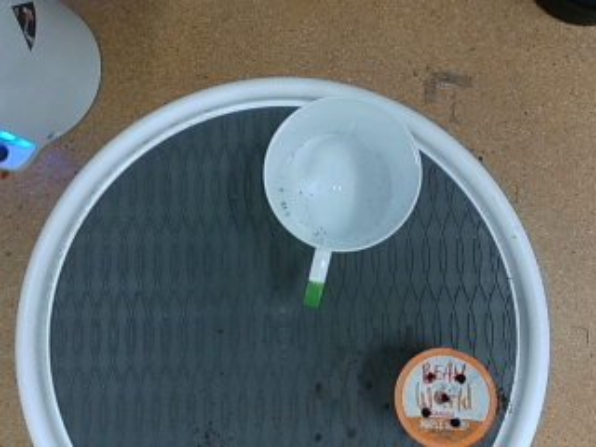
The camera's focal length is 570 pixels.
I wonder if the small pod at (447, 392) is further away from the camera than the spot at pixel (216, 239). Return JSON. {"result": false}
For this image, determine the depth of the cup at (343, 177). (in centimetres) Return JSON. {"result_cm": 32.9}
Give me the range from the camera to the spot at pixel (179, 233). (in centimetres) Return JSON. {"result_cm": 34.0}
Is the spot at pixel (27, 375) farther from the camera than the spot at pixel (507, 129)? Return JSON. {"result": false}
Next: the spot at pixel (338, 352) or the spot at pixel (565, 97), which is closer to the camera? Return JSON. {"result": "spot at pixel (338, 352)"}
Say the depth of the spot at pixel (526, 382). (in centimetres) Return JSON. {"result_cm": 32.7}
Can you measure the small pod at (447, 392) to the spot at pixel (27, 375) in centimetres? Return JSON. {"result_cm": 22.9}
